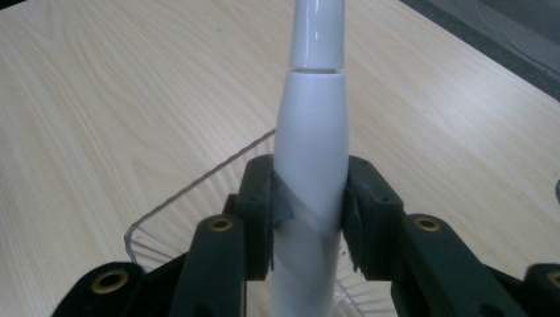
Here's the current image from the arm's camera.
Estimate the camera's range to the white electric toothbrush near <312, 139>. I need it in inches. Number only.
=> 3.2
Order the point at <432, 222> and the point at <64, 52> by distance to the camera: which is closest?
=> point at <432, 222>
Which is farther from the spot the photo was taken from, the point at <391, 243> or the point at <369, 70>?
=> point at <369, 70>
Farther one, the point at <498, 251> or the point at <370, 45>?
=> point at <370, 45>
Would you say the point at <424, 46> lies more than 7.9 inches from where the camera is? Reply YES or NO.
=> YES
